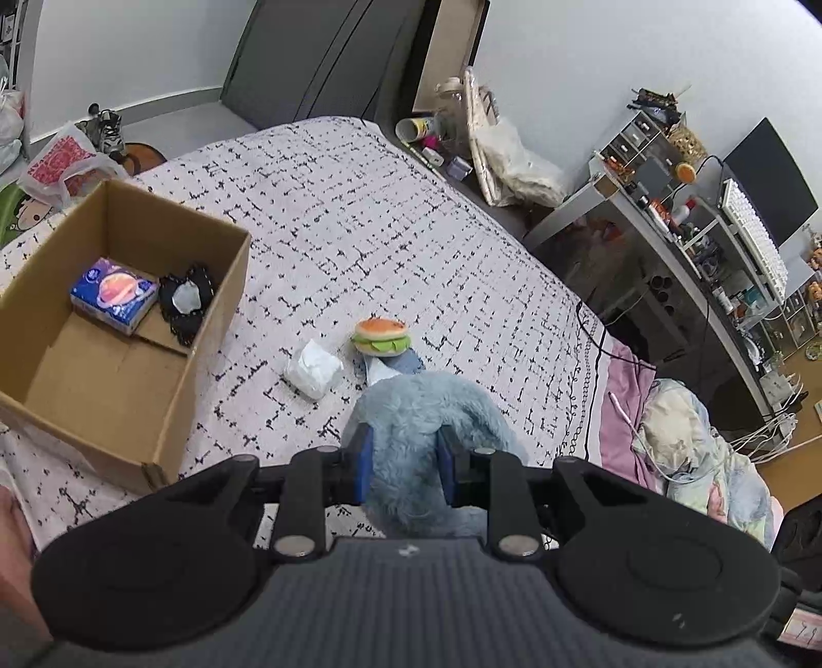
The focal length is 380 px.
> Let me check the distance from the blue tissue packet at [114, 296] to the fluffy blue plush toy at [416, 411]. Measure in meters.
approximately 0.270 meters
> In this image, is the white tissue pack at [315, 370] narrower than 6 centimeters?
yes
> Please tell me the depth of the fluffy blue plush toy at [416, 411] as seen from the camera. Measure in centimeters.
approximately 15.3 centimeters
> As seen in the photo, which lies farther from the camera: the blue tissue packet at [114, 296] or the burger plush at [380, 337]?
the burger plush
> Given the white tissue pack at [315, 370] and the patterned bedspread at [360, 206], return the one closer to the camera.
the white tissue pack
